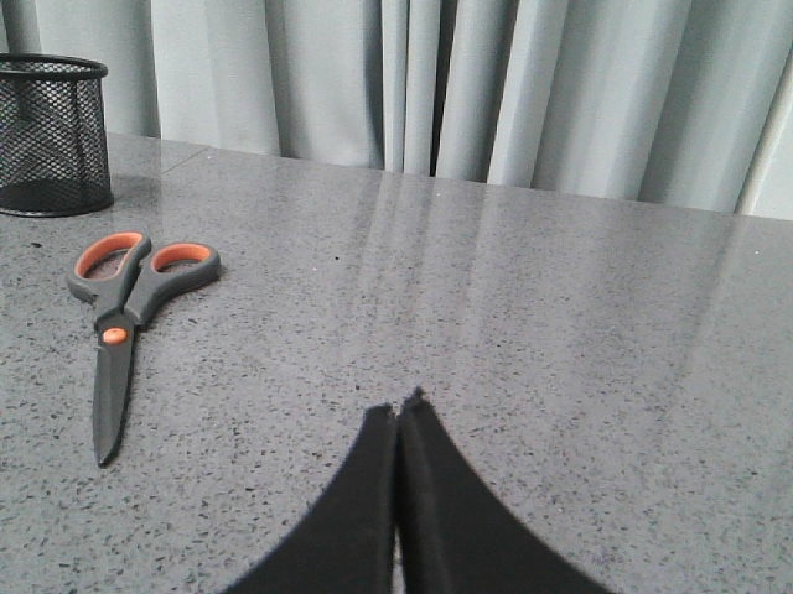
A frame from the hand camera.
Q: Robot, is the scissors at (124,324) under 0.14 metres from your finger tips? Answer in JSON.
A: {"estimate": false}
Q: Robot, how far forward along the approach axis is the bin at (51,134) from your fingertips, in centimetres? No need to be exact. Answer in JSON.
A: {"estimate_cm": 33}
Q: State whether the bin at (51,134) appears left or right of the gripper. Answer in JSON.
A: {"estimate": "left"}
